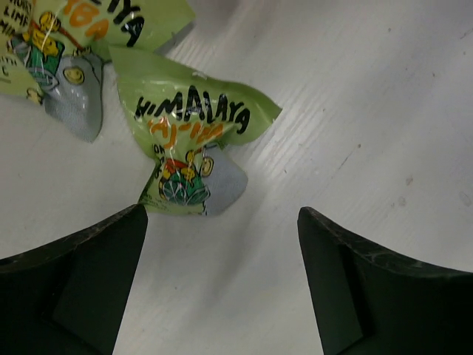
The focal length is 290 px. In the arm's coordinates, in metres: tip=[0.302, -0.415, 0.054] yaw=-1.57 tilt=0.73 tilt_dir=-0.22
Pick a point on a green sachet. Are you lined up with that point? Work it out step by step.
Green sachet: at (185, 114)
Where the gripper would land if lowered vertically: (216, 204)
Error right in the picture ≈ -0.016 m
Error up in the picture ≈ 0.050 m
Picture right, in the arm's axes = (cos(yaw), sin(yaw)) = (cos(-1.57), sin(-1.57)) = (0.001, -1.000)
Picture up, in the arm's axes = (-sin(yaw), cos(yaw)) = (1.000, 0.001)
Move = error right × picture right + error up × picture up = -0.016 × (0.001, -1.000) + 0.050 × (1.000, 0.001) = (0.050, 0.016) m
Target = tip + move = (0.302, -0.415) + (0.050, 0.016) = (0.352, -0.399) m
Length of the move = √(0.050² + 0.016²) = 0.052 m
Lined up (within 0.02 m)? 0.052 ≥ 0.02, so no
